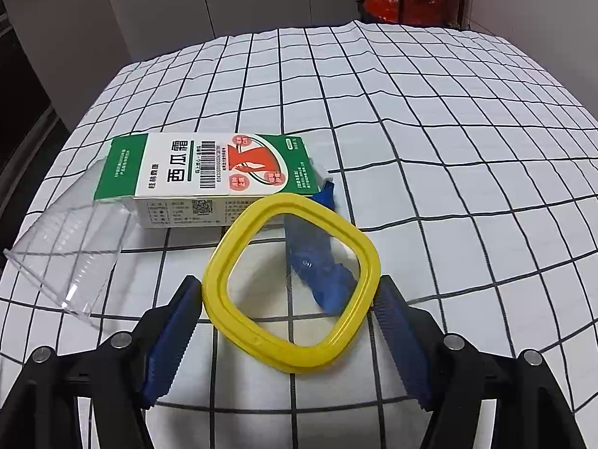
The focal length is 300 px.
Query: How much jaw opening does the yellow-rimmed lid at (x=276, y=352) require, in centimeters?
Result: Just about 6.5 centimeters.
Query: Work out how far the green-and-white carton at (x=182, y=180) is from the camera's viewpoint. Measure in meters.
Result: 0.141 meters or so.
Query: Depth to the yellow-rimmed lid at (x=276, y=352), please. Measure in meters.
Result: 0.104 meters from the camera.
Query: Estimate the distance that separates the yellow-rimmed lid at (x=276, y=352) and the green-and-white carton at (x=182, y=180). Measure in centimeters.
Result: My estimate is 9.1 centimeters.
